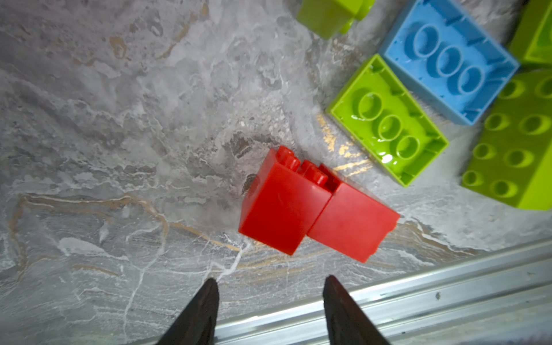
Query: Let me know the depth of the grey marbled tabletop at column 119, row 119. Report lengths in mm. No need to be exact. If it isn't there, say "absent".
Result: around 105 millimetres
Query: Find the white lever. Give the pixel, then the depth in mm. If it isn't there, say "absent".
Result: absent
Query: How much is the distance from point column 208, row 175 to point column 233, row 175? Report lengths in mm. No need to be exact.
Result: around 15 millimetres
Query: Work out how far point column 85, row 42 is from the camera's viewpoint. Report lengths in mm. No need to be exact.
Result: around 94 millimetres
